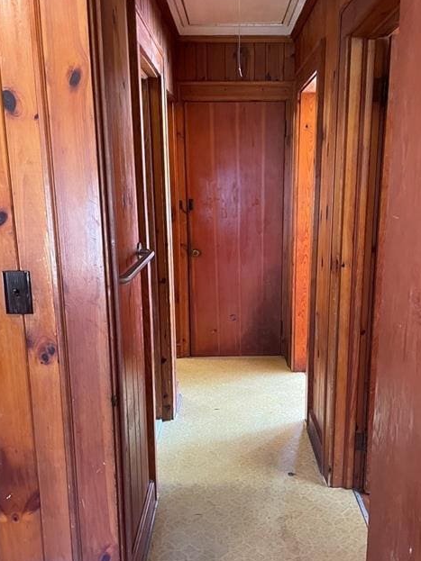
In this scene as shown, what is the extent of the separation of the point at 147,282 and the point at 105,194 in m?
0.97

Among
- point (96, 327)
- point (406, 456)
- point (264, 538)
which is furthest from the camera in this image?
point (264, 538)

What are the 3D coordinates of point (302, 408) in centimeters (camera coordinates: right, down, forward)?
(62, 86, 322)

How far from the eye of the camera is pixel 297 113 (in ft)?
11.2

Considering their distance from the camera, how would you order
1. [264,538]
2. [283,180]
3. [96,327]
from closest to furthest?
[96,327] < [264,538] < [283,180]

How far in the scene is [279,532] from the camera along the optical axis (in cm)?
207

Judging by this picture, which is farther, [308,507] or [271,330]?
[271,330]

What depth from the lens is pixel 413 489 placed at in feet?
3.20

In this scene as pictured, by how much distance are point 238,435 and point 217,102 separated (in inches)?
96.0

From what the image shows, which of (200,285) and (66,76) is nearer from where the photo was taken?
(66,76)

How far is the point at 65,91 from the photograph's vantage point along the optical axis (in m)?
1.15

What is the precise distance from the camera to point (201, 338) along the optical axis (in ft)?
13.4

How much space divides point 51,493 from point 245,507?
1.19m

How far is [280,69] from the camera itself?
143 inches

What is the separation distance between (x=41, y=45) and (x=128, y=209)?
0.69 meters

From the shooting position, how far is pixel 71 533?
1.36 m

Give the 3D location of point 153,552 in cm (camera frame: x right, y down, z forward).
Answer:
(-24, 113, 199)

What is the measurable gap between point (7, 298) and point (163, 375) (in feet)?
6.27

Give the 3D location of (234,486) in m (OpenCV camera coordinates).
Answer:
(0.12, 1.04, 2.40)

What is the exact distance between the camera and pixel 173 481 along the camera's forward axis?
246cm

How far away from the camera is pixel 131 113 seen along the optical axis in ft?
6.12

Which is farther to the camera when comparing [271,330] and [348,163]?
[271,330]

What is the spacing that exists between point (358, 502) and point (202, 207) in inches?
95.8
